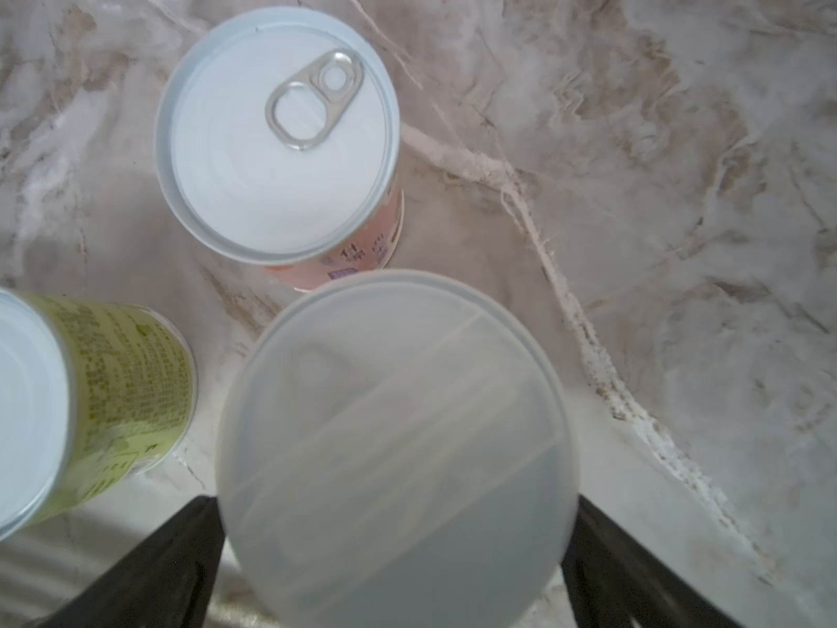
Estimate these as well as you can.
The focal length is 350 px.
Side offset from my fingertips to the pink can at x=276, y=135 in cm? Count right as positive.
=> -4
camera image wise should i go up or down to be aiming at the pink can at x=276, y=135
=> up
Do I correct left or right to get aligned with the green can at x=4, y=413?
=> left
